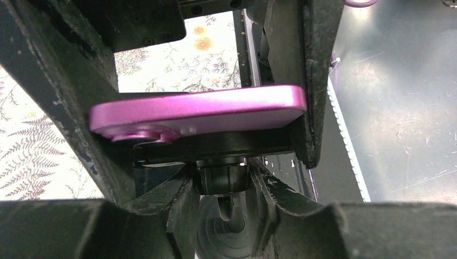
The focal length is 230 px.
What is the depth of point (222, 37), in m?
0.455
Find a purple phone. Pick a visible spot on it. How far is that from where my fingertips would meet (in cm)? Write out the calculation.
Where the fingertips would meet: at (226, 161), depth ≈ 14.9 cm
Purple phone: at (154, 120), depth ≈ 6.7 cm
Ahead = object depth - fingertip depth = 6.7 - 14.9 = -8.2 cm
Right of the fingertips ≈ -1.9 cm
Down from the fingertips ≈ -2.2 cm
Total distance = √(ahead² + right² + down²) = √((-8.2)² + (-1.9)² + (-2.2)²) = 8.7 cm
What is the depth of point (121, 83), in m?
0.410
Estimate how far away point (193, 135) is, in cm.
10.0
